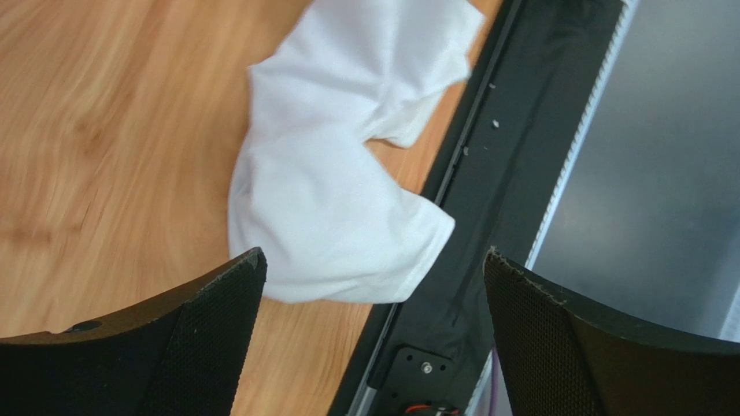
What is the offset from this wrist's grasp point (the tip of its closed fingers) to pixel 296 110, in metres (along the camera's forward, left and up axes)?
(0.151, 0.062, 0.100)

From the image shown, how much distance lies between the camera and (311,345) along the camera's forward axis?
35.4 cm

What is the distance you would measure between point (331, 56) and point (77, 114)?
201 millimetres

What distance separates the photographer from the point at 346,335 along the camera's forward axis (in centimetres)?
36.3

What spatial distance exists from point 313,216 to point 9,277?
0.23m

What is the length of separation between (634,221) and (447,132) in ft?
0.88

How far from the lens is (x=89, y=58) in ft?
0.93

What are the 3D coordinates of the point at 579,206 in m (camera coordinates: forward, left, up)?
(0.423, -0.231, 0.006)

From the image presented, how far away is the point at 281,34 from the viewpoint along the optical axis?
0.32 metres

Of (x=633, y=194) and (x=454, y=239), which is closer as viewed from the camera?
(x=454, y=239)

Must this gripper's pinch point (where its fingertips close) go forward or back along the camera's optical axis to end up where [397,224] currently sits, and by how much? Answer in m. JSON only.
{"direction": "forward", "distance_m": 0.173}

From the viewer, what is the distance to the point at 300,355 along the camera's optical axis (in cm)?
35.2

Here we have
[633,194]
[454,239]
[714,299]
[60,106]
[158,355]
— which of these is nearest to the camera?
[158,355]

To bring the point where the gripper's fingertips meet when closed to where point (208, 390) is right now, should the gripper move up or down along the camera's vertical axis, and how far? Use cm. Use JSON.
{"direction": "down", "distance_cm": 2.8}

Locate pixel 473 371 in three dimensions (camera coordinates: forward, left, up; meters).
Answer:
(0.401, -0.106, -0.171)

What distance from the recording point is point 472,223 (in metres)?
0.39

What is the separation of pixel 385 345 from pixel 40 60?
14.50 inches

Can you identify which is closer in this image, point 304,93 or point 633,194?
point 304,93

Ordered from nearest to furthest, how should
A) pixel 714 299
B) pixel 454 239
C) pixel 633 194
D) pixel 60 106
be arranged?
pixel 60 106
pixel 454 239
pixel 633 194
pixel 714 299

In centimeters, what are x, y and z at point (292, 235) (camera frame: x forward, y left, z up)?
(27.9, 6.2, -1.7)

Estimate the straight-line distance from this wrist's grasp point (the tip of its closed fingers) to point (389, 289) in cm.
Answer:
20.4

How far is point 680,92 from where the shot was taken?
0.45 meters

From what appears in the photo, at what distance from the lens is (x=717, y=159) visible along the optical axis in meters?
0.48

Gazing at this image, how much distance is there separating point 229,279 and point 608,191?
0.45m

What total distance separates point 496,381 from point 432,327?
0.10m

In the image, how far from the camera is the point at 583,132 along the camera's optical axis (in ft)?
1.36

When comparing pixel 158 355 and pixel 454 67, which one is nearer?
pixel 158 355
